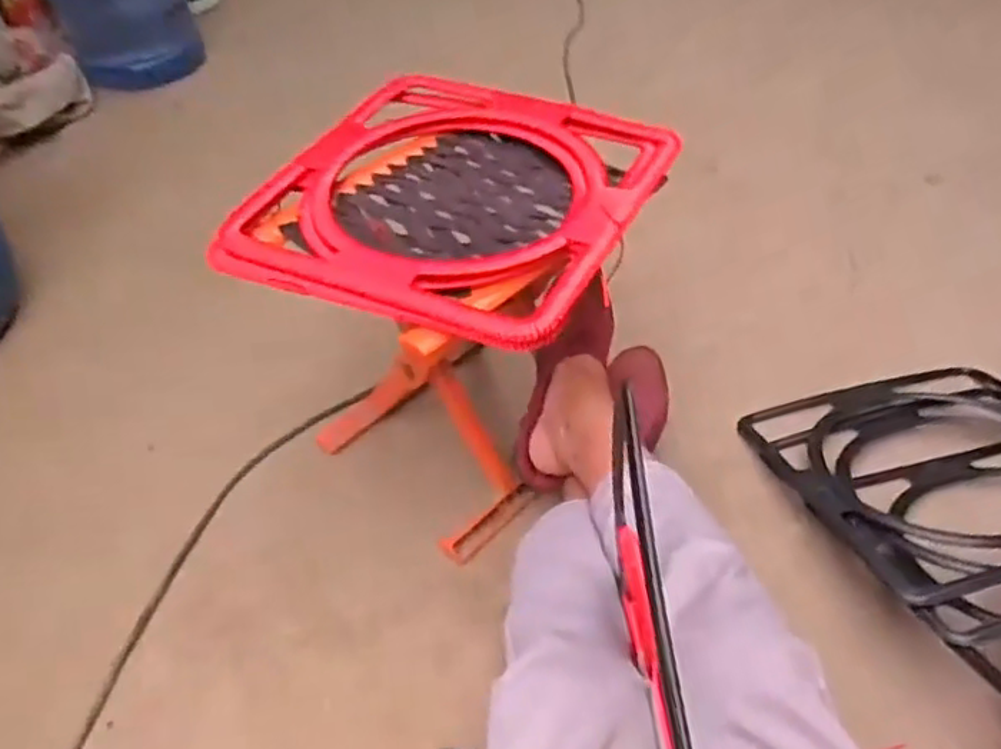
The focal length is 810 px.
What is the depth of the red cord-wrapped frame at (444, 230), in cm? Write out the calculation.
Edges: (207, 260), (678, 138)
Actual size ≈ 45.5 cm
Size in pixels = √((678 − 207)² + (260 − 138)²) = 487 px
Distance from the camera = focal length × actual size / size in pixels = 810 × 45.5 / 487 = 75.7 cm
